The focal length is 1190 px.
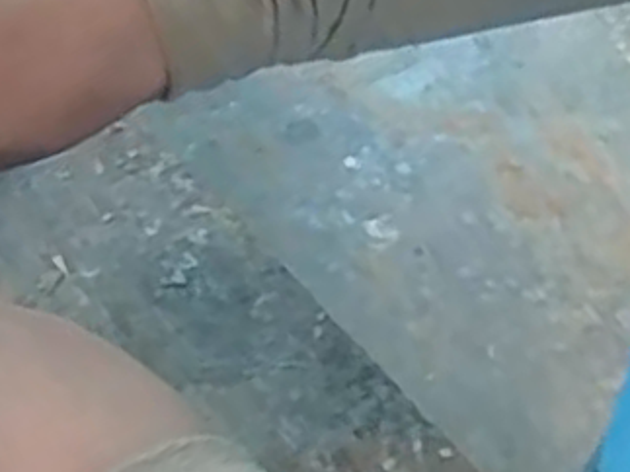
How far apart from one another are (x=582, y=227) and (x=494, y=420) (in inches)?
13.65

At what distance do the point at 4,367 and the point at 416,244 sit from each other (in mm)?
1388

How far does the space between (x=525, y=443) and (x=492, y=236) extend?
310 mm

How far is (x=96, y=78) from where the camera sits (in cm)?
26.6

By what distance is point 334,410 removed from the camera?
0.412 metres

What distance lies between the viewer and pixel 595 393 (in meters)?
1.432

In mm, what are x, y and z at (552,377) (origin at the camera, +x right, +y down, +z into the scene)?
(275, 165, 1432)

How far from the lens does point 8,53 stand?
0.260 meters

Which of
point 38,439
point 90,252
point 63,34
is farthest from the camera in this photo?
point 90,252

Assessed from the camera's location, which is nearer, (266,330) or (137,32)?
(137,32)

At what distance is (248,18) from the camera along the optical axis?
0.275 meters

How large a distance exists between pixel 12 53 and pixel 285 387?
0.626 ft

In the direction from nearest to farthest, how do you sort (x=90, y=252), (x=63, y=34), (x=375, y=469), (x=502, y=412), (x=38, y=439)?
(x=38, y=439)
(x=63, y=34)
(x=375, y=469)
(x=90, y=252)
(x=502, y=412)

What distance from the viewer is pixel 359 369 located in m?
0.423

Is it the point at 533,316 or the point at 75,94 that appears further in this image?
the point at 533,316

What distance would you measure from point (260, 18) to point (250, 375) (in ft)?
0.571

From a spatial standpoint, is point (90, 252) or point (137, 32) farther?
point (90, 252)

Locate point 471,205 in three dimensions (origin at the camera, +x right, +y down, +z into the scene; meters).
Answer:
(0.200, -0.039, 1.572)

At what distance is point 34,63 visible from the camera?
26.1 centimetres

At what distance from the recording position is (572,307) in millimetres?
1484

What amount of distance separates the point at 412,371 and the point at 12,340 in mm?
1248

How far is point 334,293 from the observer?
1503 mm

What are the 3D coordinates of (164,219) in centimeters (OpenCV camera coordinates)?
(-5.8, -0.6, 45.8)
